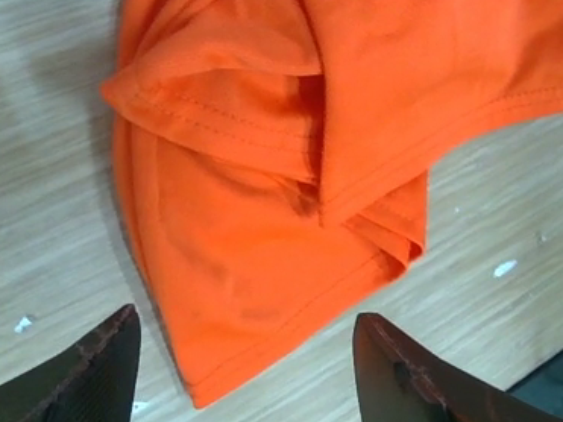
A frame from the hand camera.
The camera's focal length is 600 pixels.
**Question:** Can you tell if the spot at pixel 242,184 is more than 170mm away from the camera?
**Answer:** Yes

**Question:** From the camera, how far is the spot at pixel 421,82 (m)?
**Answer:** Approx. 0.221m

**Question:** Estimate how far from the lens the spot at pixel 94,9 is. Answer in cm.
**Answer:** Approx. 18.7cm

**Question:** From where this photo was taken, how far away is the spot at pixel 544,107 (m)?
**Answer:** Approx. 0.280m

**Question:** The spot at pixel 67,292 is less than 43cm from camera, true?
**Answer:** Yes

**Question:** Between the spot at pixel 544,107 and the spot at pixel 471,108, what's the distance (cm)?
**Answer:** Approx. 4.2cm

